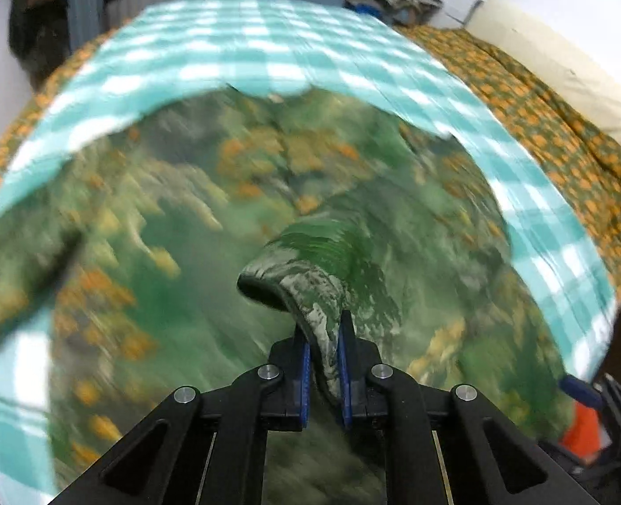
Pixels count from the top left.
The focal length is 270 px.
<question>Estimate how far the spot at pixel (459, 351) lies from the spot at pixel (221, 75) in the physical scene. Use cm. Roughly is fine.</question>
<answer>58 centimeters</answer>
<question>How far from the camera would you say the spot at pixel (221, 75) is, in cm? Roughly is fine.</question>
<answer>43 centimeters</answer>
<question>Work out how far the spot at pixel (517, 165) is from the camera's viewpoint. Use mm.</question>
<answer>529 millimeters</answer>
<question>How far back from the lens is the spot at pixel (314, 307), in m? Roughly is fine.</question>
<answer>0.11 meters</answer>
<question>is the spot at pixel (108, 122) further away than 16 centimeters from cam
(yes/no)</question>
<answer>yes</answer>
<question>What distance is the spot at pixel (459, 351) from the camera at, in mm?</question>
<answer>205 millimeters</answer>
